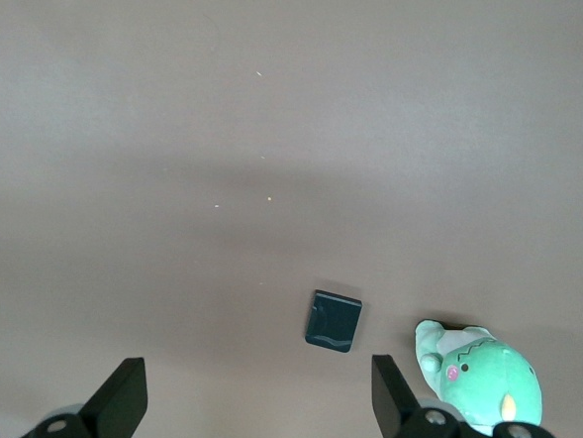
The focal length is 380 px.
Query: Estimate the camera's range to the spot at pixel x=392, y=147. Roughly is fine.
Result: roughly 0.54 metres
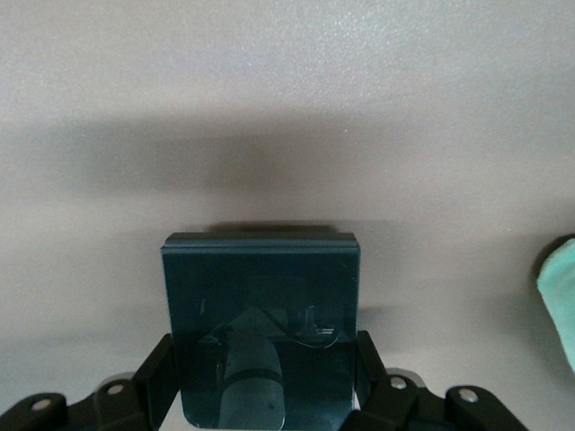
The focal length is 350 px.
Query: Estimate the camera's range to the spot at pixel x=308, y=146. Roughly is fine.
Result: roughly 0.14 metres
